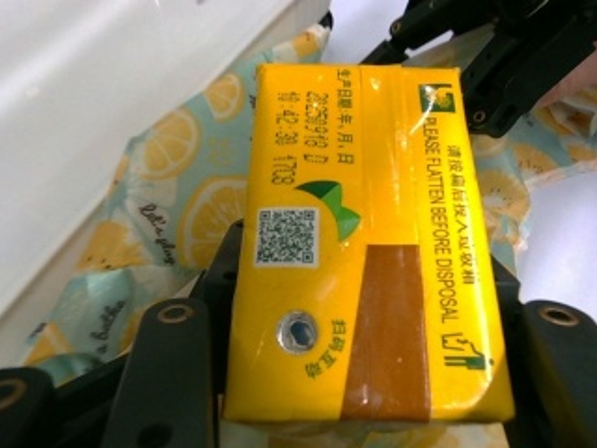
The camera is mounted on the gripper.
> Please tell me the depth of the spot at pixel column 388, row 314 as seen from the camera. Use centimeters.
7.0 centimeters
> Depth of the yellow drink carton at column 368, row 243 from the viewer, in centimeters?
7.5 centimeters
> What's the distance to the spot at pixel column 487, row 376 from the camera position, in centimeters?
6.6 centimeters
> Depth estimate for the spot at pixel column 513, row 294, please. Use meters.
0.079 meters
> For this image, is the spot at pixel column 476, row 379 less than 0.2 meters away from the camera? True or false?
true
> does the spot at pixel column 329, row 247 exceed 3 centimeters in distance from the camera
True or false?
true
